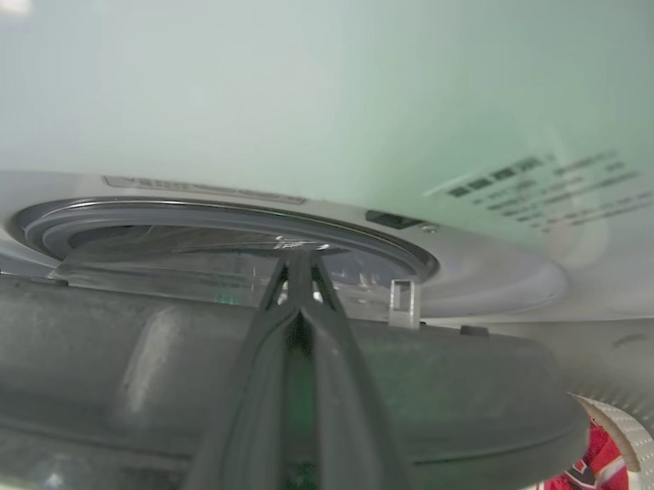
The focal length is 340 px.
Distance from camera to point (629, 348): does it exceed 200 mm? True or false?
true
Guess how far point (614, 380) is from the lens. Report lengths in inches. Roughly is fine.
18 in
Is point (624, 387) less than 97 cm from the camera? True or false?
true
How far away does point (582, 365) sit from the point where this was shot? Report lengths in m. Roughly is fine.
0.50 m
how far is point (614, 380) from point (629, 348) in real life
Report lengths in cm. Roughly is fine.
5 cm
